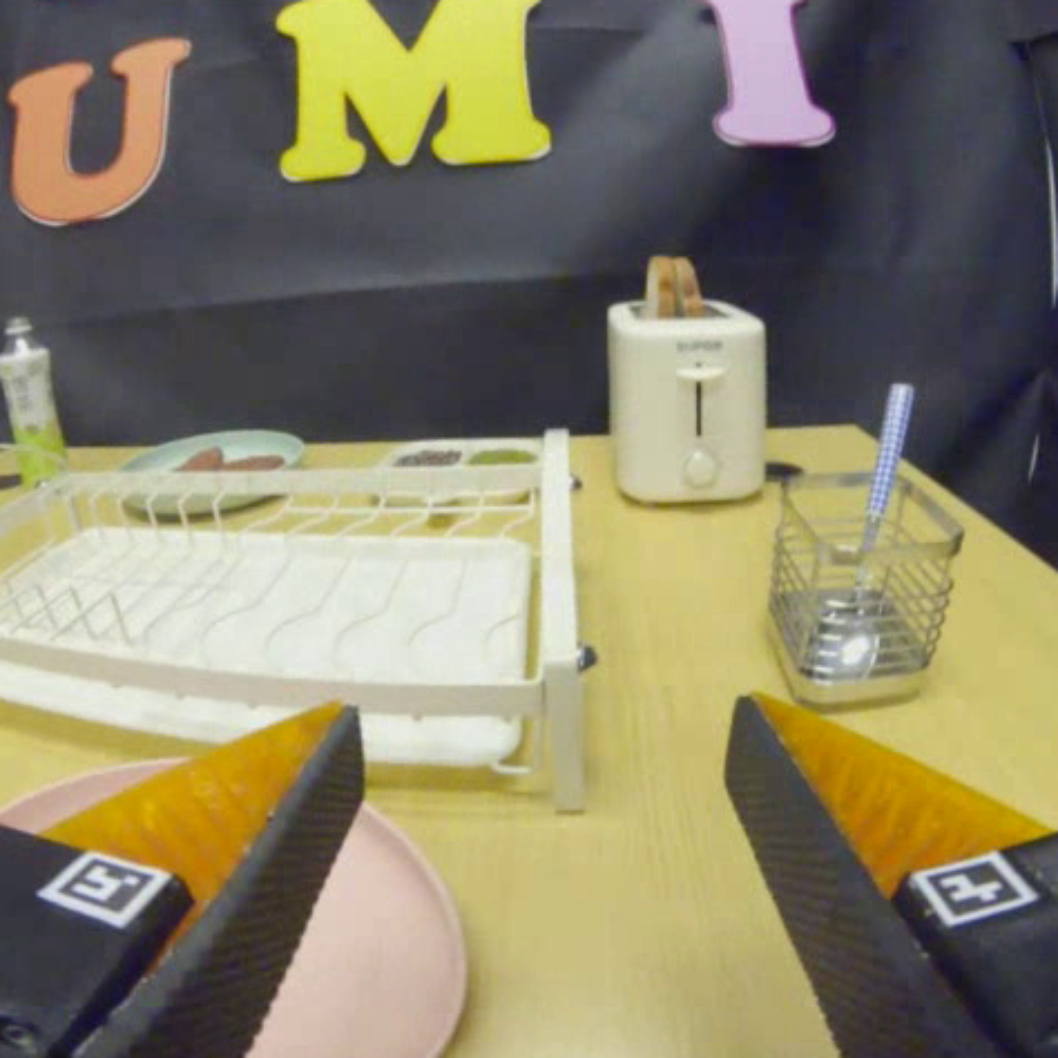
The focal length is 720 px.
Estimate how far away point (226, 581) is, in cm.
45.7
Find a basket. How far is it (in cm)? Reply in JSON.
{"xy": [862, 585], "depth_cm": 34.0}
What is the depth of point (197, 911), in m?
0.065
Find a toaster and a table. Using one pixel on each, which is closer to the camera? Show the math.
Toaster: pixel (688, 400), depth ≈ 58.1 cm
Table: pixel (623, 929), depth ≈ 19.5 cm
Depths: 19.5 < 58.1
Closer: table
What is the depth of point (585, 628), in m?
0.436
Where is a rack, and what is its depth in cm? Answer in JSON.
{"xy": [224, 594], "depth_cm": 44.0}
